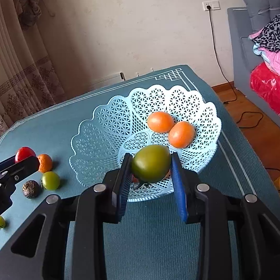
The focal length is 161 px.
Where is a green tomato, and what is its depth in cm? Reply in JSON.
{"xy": [151, 163], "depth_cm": 10.8}
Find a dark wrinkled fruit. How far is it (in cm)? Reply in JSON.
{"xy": [31, 188], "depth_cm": 21.6}
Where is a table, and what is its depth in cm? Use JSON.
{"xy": [157, 237], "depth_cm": 14.5}
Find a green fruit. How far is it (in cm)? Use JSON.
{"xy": [50, 180], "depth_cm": 21.9}
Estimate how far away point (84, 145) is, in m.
0.239
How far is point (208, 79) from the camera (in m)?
1.559
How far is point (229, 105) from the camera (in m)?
1.417
